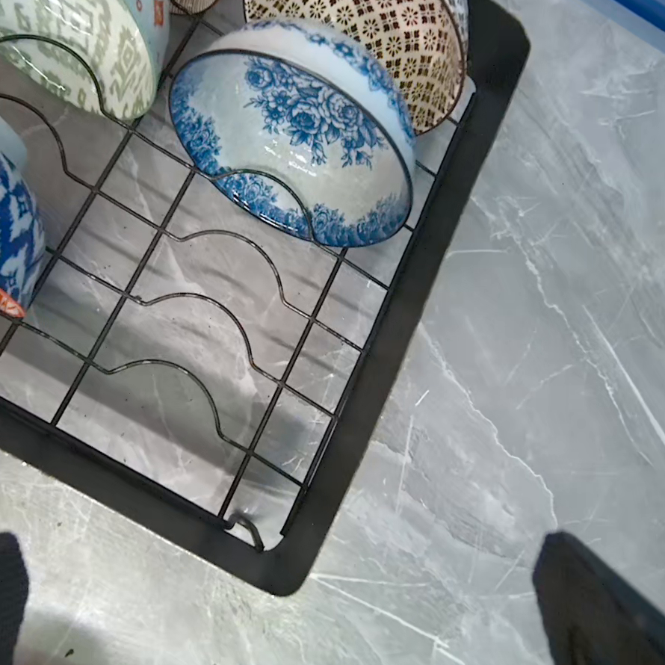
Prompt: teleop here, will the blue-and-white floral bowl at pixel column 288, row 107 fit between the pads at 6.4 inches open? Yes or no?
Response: Yes.

